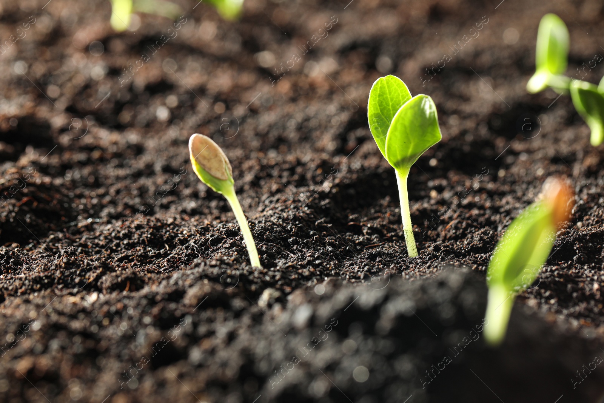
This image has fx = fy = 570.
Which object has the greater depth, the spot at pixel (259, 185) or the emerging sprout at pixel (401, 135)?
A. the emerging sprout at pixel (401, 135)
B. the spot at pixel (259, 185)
B
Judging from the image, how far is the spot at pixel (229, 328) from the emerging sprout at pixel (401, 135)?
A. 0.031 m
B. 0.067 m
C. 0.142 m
B
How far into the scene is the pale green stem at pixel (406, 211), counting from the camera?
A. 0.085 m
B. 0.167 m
B
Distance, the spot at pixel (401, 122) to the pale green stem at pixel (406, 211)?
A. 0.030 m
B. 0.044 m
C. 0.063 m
A
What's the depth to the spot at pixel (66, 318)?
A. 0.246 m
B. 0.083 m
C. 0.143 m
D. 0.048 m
C
